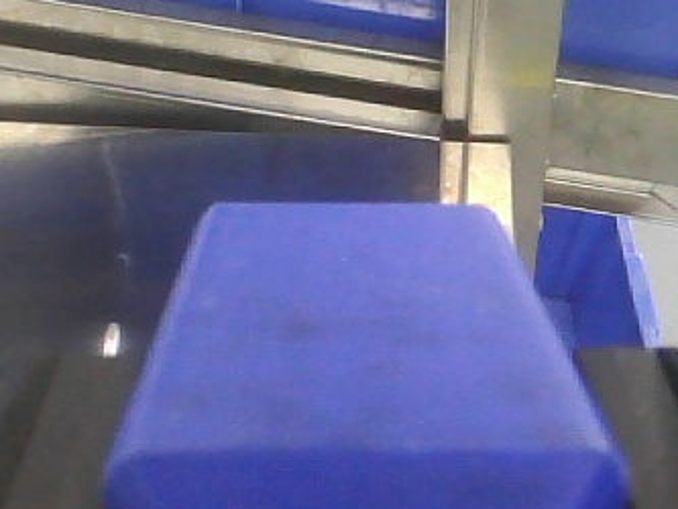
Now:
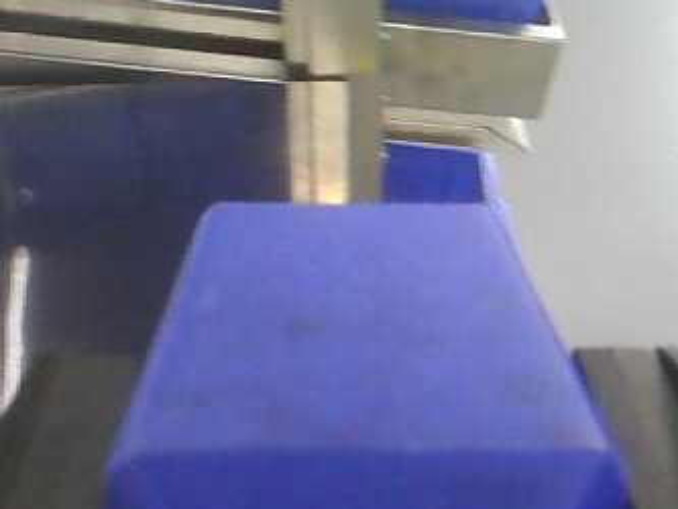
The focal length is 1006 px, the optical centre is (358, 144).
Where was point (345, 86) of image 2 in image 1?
[508, 149]
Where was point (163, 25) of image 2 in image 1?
[311, 68]
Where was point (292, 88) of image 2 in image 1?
[447, 148]
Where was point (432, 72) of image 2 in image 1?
[600, 133]
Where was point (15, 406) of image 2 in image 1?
on the gripper
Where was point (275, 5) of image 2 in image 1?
[437, 52]
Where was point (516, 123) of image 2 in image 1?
out of view
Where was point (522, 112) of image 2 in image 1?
out of view
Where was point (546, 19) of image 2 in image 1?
out of view
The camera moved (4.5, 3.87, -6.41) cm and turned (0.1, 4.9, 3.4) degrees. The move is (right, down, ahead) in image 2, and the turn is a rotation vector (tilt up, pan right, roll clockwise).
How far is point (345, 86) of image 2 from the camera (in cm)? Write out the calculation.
Same point in image 1: (508, 149)
Lens distortion: small
Corrected for the turn = (508, 149) rotated by (-0.1, -4.9, -3.4) degrees = (421, 144)
Disparity in x = 421 - 345 = 76 px
Pixels from centre = 421 - 358 = 63 px
Depth = (focal length · move right - pixels from centre · move ahead) / disparity = (1006 · 4.5 - 63 · (-6.41)) / 76 = (4527 - (-403.83)) / 76 = 4930.83 / 76 = 64.9 cm
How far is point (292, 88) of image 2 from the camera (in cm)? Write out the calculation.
Same point in image 1: (447, 148)
Lens distortion: small
Corrected for the turn = (447, 148) rotated by (-0.1, -4.9, -3.4) degrees = (361, 147)
Disparity in x = 361 - 292 = 69 px
Pixels from centre = 361 - 358 = 3 px
Depth = (focal length · move right - pixels from centre · move ahead) / disparity = (1006 · 4.5 - 3 · (-6.41)) / 69 = (4527 - (-19.23)) / 69 = 4546.23 / 69 = 65.9 cm
